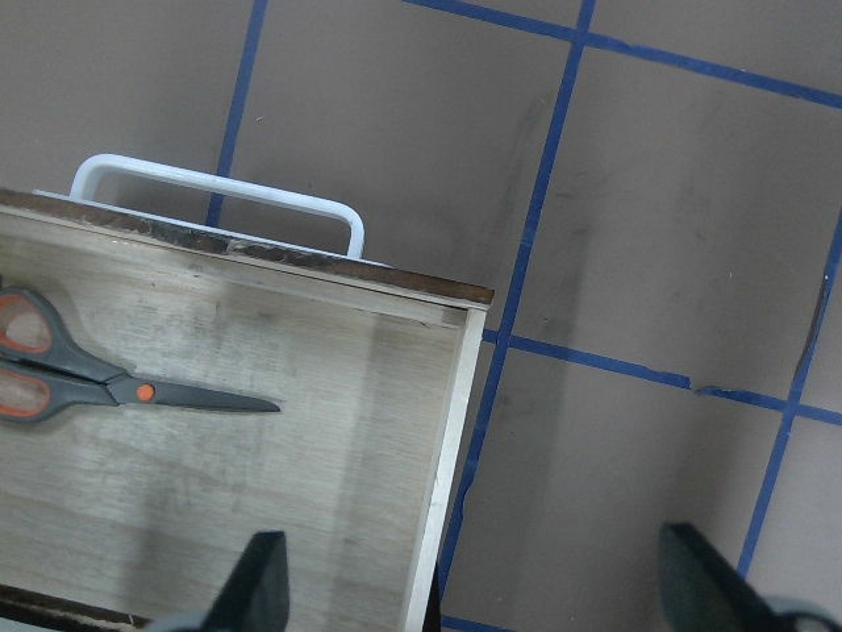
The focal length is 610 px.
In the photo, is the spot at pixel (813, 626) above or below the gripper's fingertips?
Below.
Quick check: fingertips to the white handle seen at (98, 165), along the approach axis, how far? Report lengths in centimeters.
Approximately 20.4 cm.
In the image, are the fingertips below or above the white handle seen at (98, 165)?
Below.
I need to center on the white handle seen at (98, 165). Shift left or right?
left
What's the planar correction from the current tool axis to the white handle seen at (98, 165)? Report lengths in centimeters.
Left by 20.1 cm, up by 12.8 cm.
